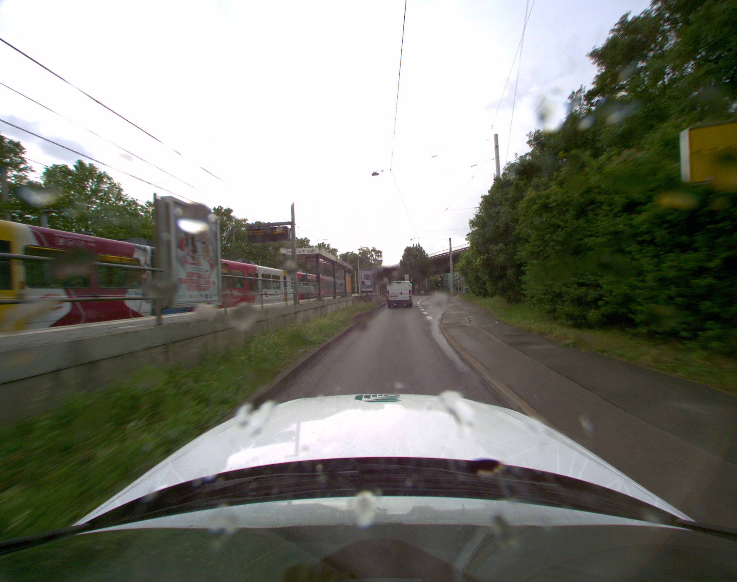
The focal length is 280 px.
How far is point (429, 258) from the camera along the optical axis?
2685 inches

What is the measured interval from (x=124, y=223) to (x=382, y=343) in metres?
36.0

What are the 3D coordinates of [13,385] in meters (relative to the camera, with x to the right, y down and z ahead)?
(-3.29, 0.86, 2.52)

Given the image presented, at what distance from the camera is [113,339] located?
11.4 feet

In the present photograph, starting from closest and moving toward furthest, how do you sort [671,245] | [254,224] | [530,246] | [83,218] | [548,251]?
[671,245]
[548,251]
[530,246]
[254,224]
[83,218]

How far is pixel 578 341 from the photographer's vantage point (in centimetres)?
607

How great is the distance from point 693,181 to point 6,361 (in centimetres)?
695

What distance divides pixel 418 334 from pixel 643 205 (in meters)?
6.16

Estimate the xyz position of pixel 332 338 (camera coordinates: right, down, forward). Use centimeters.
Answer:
(-119, 141, 798)

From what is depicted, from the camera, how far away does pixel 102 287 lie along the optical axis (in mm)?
8985

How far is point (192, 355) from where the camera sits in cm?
481

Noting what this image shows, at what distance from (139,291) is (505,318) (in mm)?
13879

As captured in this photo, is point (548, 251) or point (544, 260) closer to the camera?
point (548, 251)

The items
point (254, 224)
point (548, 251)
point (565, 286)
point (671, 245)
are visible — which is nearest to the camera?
point (671, 245)

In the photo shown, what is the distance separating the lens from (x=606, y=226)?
5279 millimetres

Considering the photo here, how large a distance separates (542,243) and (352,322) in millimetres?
7494

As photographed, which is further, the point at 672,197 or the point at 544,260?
the point at 544,260

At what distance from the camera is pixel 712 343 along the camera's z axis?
13.3 feet

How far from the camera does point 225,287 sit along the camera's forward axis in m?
6.10

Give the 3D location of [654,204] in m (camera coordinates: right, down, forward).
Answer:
(4.50, -1.34, 4.42)

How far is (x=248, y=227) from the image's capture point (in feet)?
36.3

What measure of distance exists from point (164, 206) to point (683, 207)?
817 centimetres

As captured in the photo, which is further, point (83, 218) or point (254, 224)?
point (83, 218)
